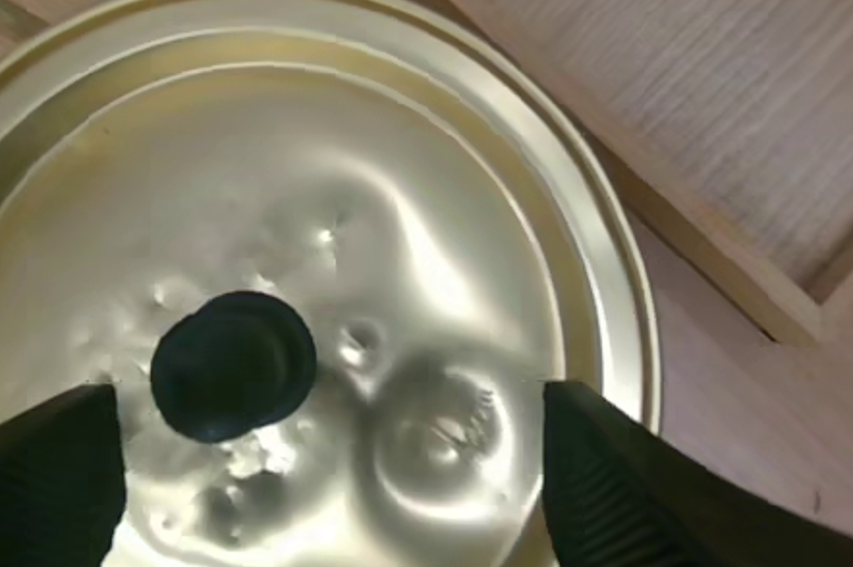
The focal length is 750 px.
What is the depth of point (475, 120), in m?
0.16
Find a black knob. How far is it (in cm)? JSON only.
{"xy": [232, 371], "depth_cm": 12.9}
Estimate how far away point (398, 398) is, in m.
0.15
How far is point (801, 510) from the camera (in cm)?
22.3
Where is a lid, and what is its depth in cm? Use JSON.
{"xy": [313, 145], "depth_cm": 16.2}
